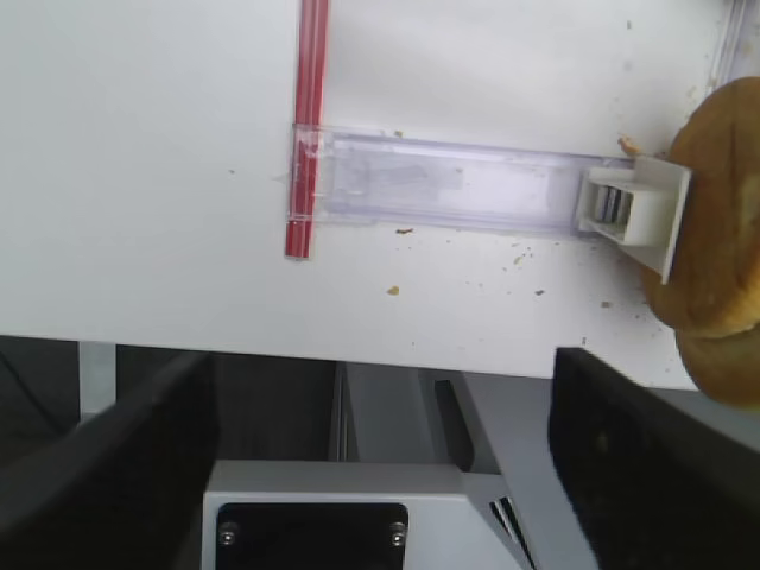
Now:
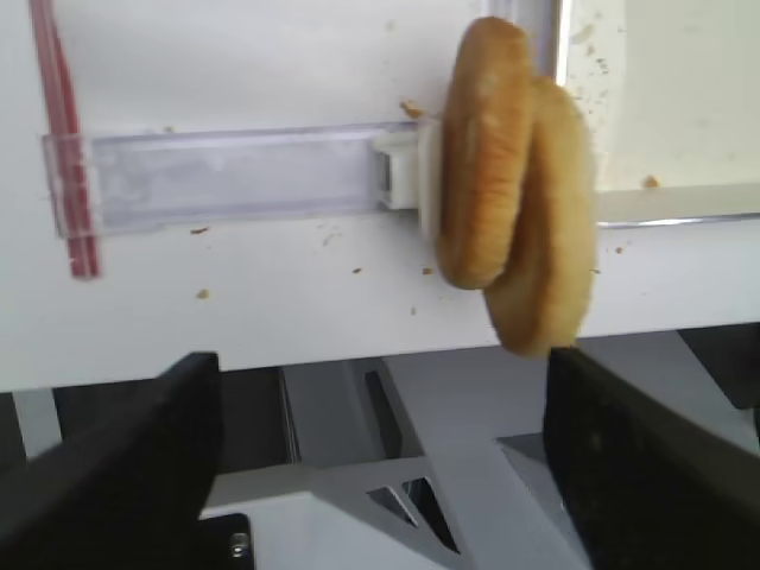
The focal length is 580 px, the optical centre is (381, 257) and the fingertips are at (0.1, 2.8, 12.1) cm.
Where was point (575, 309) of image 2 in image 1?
out of view
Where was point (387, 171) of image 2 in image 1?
[613, 205]
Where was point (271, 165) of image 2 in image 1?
[484, 180]
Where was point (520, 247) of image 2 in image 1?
out of view
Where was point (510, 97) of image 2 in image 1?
out of view
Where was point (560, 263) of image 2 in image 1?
out of view
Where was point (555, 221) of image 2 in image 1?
out of view
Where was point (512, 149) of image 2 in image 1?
out of view
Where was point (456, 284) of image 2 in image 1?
[687, 330]
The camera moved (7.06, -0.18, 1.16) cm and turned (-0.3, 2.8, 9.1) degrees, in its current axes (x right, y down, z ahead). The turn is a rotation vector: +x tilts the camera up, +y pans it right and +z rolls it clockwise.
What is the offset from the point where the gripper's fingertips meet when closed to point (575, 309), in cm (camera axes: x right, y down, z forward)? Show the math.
Match in image 1: out of view, so can't triangulate
Depth ≈ 16.5 cm
Right of the camera = (x − centre x) × depth / focal length = (575 − 381) × 16.5 / 580 = 5.5 cm
Down from the camera = (y − centre y) × depth / focal length = (309 − 257) × 16.5 / 580 = 1.5 cm
Offset = (right, down, depth) − fingertips = (5.5, 1.5, 16.5) − (0.1, 2.8, 12.1) = (5.4, -1.3, 4.4) cm
Between the fingers? no
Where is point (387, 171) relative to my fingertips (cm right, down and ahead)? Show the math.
Match in image 1: (613, 205)
Lens distortion: small
Without the rotation = (613, 205) rotated by (0.3, -2.8, -9.1) degrees = (570, 170)
Shift in x = 570 − 387 = 183 px
Pixels from centre = 570 − 381 = 189 px
Depth = (focal length × move right − pixels from centre × move ahead) / shift = (580 × 7.06 − 189 × 1.16) / 183 = (4094.8 − 219.24) / 183 = 3875.56 / 183 = 21.2 cm
Right of the camera = (x − centre x) × depth / focal length = (387 − 381) × 21.2 / 580 = 0.2 cm
Down from the camera = (y − centre y) × depth / focal length = (171 − 257) × 21.2 / 580 = -3.1 cm
Offset = (right, down, depth) − fingertips = (0.2, -3.1, 21.2) − (0.1, 2.8, 12.1) = (0.1, -5.9, 9.1) cm
Between the fingers? no
